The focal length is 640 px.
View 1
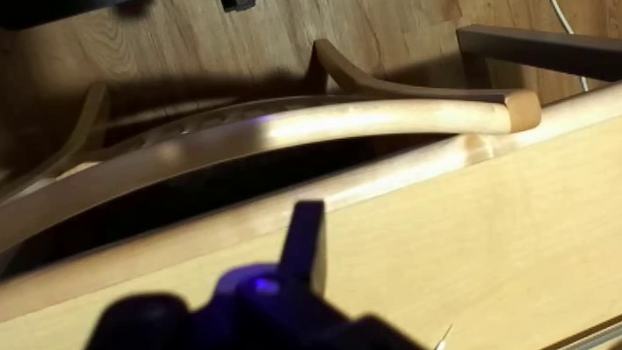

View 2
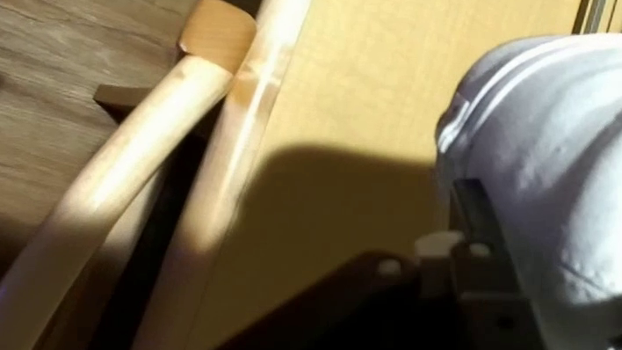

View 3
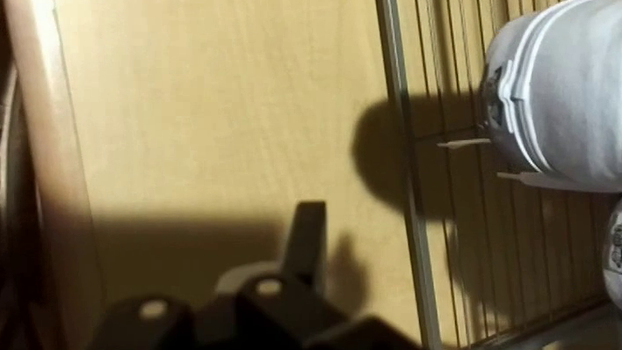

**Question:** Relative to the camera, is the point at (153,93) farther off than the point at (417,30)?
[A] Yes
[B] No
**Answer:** [B]

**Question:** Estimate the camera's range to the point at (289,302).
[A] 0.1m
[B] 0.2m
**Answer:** [A]

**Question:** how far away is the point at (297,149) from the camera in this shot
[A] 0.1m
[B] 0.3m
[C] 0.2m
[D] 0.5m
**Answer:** [D]

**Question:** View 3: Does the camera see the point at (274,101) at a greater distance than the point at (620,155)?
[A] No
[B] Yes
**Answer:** [B]

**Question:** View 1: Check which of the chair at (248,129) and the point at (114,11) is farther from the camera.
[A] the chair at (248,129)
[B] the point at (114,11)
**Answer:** [B]

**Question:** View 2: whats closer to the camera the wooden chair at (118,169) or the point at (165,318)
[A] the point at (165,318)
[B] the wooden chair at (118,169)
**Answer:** [B]

